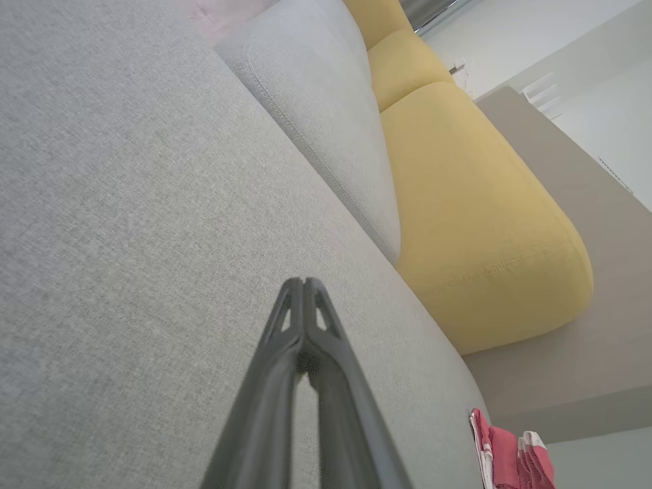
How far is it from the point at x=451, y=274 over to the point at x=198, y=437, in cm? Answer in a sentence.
The segment joining the point at x=451, y=274 and the point at x=198, y=437 has a length of 70.1 centimetres.
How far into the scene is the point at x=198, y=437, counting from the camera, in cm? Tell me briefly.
The point at x=198, y=437 is at a depth of 15.5 centimetres.
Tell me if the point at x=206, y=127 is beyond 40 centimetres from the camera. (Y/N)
N
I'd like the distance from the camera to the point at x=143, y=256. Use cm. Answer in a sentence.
The point at x=143, y=256 lies at roughly 16.8 centimetres from the camera.
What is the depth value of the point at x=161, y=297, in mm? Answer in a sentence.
The camera sees the point at x=161, y=297 at a depth of 166 millimetres.
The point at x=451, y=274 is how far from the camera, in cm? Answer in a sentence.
From where the picture was taken, the point at x=451, y=274 is about 76.4 centimetres away.
